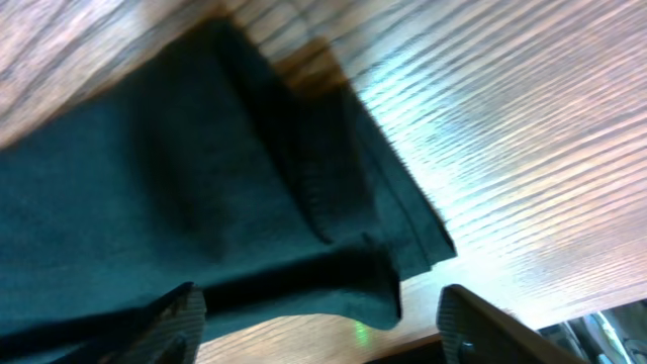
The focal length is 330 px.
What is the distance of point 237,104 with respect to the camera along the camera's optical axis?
0.107 metres

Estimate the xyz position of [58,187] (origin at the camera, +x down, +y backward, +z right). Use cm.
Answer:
(0.3, -12.2, -9.9)

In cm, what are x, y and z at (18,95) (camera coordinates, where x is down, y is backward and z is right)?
(-2.7, -10.2, -9.5)

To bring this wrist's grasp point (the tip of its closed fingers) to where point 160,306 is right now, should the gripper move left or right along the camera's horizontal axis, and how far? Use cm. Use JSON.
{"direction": "left", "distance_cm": 3.6}

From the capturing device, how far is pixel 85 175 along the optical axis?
0.119m

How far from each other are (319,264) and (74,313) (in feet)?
0.454

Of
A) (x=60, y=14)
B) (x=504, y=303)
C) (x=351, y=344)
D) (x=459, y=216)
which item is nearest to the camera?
(x=60, y=14)

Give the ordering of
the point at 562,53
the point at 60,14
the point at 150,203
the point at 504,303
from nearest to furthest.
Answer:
the point at 60,14 → the point at 562,53 → the point at 150,203 → the point at 504,303

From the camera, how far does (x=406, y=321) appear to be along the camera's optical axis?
10.54 inches

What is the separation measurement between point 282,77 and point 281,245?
0.278 feet

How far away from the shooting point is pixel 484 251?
0.657ft

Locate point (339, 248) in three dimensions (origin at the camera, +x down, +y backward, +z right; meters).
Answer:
(0.035, -0.171, 0.010)

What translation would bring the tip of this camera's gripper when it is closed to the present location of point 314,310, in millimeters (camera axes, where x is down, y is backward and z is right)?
(53, -126, -4)

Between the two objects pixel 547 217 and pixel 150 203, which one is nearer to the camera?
pixel 150 203

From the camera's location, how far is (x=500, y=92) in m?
0.120

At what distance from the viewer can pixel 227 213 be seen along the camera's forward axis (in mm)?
143

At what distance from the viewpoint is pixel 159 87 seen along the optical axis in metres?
0.101

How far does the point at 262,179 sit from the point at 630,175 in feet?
0.592

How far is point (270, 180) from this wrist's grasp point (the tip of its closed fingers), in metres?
0.055

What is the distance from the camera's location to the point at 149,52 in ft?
0.318

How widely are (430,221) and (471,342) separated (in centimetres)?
9.7

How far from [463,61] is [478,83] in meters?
0.012

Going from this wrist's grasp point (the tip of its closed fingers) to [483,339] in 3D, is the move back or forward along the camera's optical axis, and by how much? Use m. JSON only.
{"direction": "back", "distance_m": 0.024}

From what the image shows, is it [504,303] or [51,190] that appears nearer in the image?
[51,190]

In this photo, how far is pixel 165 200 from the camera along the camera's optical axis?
133mm

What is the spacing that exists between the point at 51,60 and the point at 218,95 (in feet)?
0.159

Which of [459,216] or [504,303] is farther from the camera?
[504,303]
